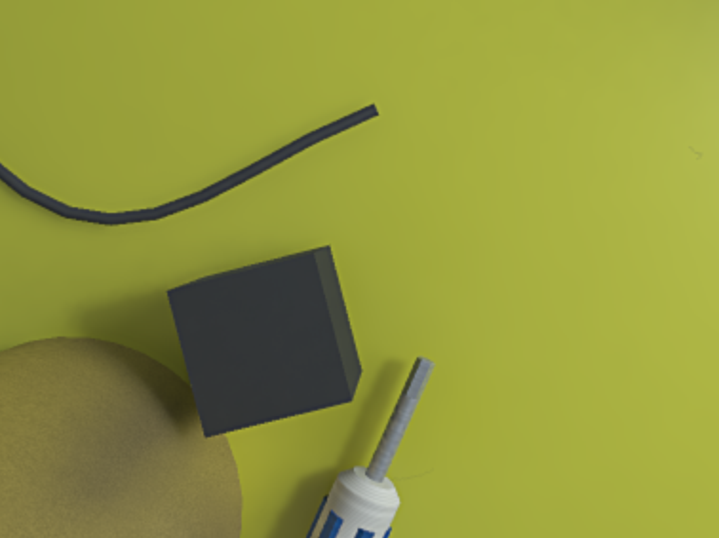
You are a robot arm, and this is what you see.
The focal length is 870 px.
### What's the depth to the mug at pixel (19, 499)?
5.6 inches.

### Estimate the distance that separates the mug at pixel (19, 499) and the screwdriver at pixel (354, 518).
The distance is about 3.7 inches.

### Estimate the extra distance from the camera to the point at (609, 392) compared with the cube at pixel (267, 341).
About 1.2 inches further away.

### The point at (21, 128) to the cube at pixel (267, 341), how far?
Roughly 3.7 inches.

